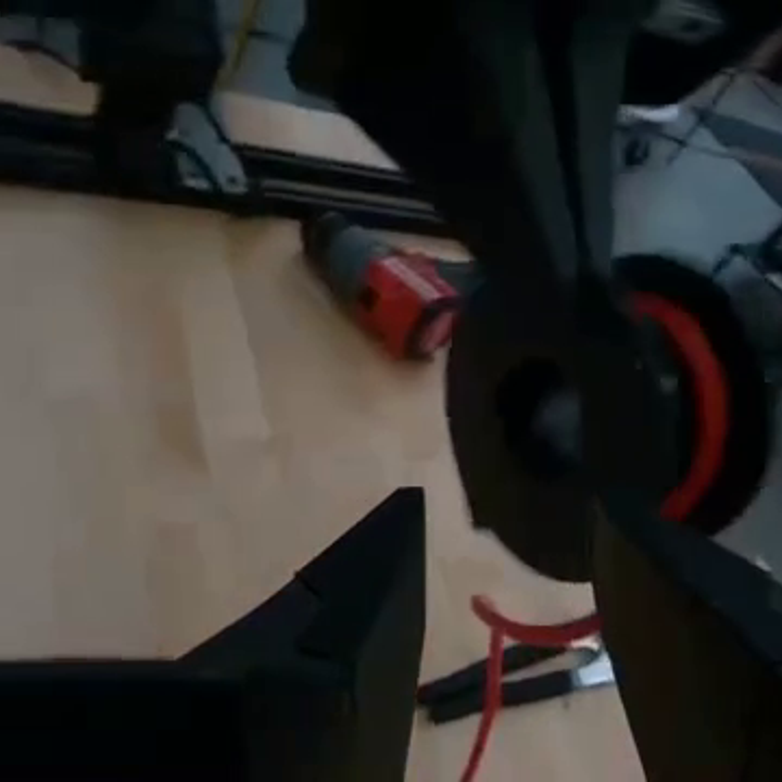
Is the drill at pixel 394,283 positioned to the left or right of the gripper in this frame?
left

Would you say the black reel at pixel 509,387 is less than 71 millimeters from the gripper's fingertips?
yep

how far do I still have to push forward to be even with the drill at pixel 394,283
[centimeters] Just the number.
42

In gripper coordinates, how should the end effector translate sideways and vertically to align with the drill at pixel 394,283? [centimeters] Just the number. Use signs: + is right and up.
(-5, -5)

